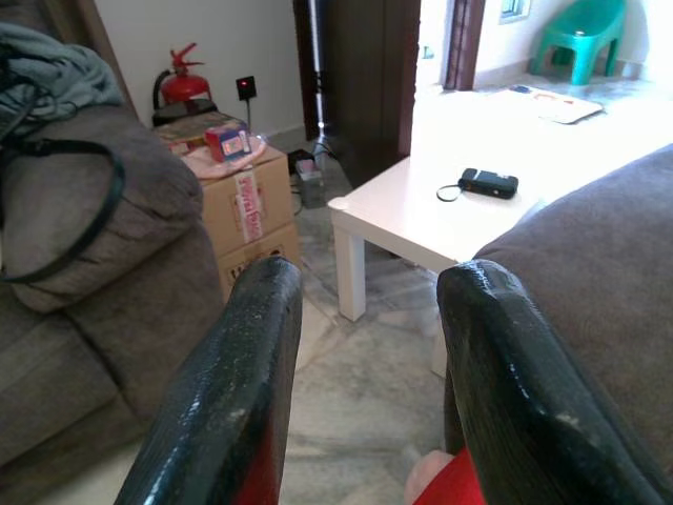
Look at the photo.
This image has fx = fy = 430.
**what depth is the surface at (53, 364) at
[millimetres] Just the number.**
602

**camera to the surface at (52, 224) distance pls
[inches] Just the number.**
21.8

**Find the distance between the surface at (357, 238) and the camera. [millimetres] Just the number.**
952

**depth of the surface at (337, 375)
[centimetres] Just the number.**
99.3

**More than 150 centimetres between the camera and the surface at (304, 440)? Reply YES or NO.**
NO

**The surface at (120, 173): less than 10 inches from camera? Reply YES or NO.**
NO

